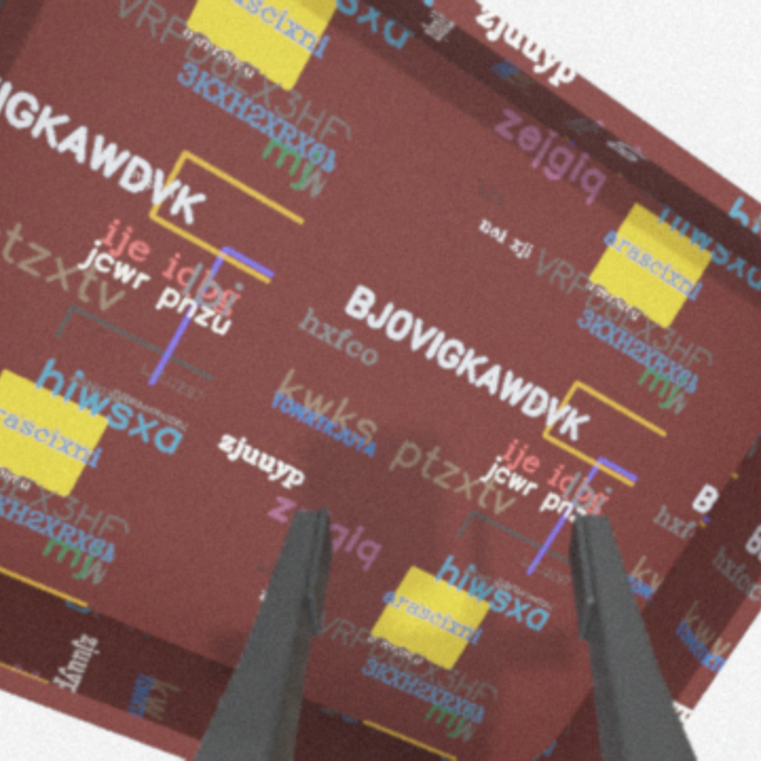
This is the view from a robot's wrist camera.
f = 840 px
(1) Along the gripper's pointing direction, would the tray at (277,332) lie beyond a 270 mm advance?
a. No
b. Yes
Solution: a
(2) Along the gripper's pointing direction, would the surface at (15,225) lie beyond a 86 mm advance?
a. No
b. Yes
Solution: b
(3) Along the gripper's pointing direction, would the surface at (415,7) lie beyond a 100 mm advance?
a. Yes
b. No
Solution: a
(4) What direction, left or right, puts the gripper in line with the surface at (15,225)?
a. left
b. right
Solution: a
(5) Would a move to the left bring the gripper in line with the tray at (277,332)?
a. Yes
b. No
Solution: a
